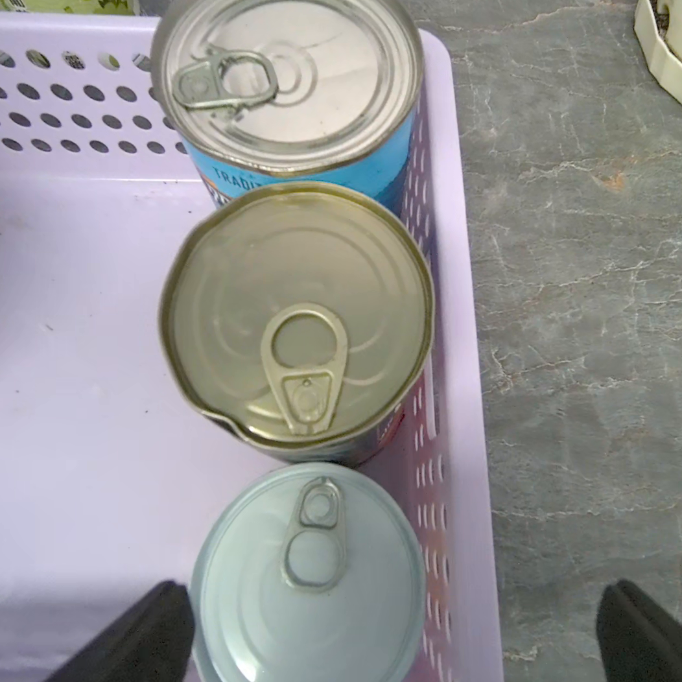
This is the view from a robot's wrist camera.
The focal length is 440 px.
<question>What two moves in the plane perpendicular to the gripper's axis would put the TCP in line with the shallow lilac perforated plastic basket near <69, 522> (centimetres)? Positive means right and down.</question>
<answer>[-14.6, 6.0]</answer>
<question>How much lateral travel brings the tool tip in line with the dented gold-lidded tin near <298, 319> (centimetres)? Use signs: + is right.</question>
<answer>-2.6</answer>
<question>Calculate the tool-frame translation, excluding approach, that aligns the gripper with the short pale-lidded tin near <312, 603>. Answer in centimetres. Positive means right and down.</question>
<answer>[-2.5, 3.7]</answer>
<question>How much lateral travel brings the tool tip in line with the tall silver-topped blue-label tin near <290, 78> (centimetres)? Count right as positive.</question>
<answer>-3.3</answer>
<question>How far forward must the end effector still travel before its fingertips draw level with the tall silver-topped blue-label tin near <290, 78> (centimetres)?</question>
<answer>10.0</answer>
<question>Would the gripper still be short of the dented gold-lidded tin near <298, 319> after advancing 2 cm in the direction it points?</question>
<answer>yes</answer>
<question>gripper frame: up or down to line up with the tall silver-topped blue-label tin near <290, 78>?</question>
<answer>up</answer>
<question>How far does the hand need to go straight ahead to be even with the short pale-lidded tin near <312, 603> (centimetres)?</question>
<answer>2.8</answer>
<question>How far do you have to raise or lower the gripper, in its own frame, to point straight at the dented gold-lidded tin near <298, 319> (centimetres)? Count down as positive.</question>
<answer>-4.4</answer>
